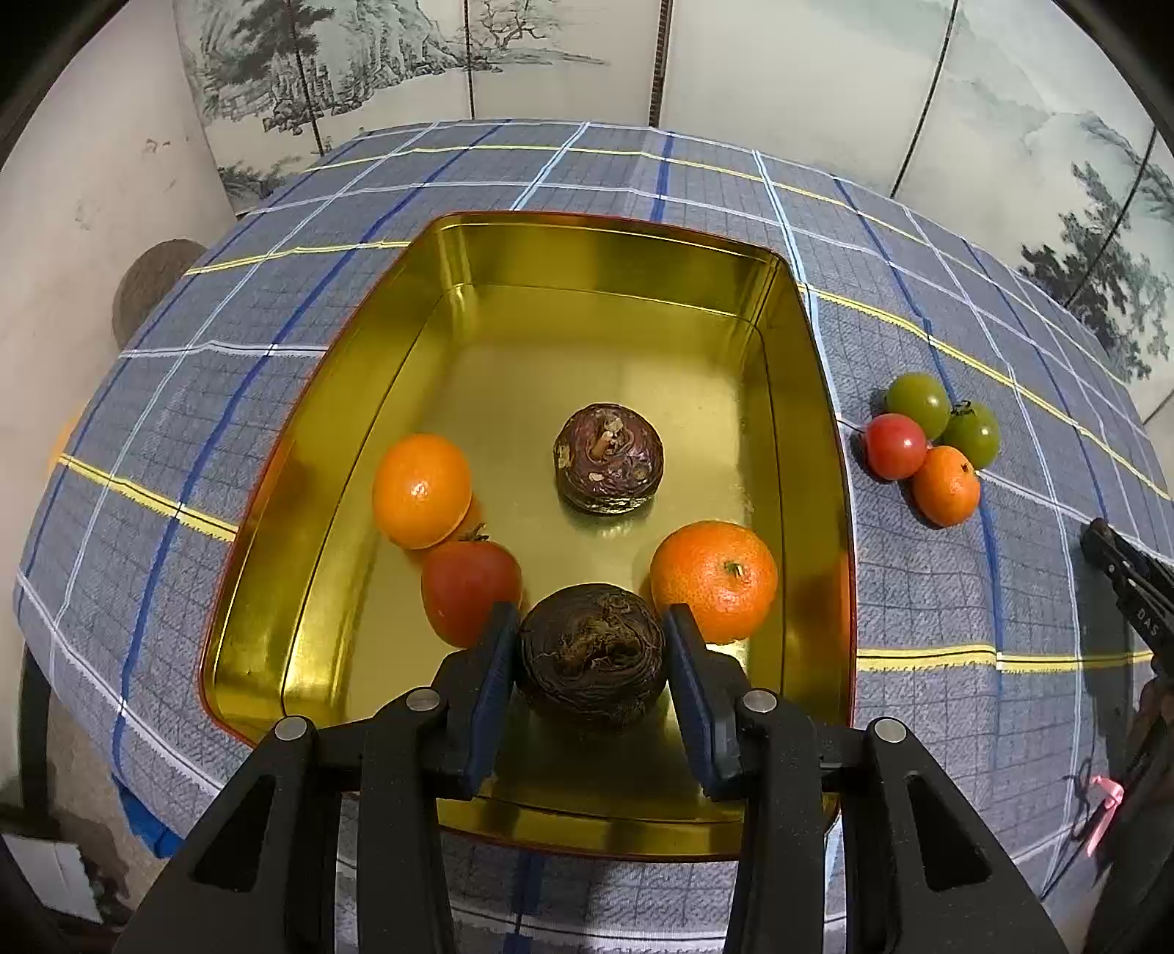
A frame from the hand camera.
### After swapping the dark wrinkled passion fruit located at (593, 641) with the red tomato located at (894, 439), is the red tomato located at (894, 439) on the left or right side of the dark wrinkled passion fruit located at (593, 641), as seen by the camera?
left

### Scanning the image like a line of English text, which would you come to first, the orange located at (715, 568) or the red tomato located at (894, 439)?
the orange

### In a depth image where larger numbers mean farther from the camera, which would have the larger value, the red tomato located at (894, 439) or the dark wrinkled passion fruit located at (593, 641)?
the red tomato

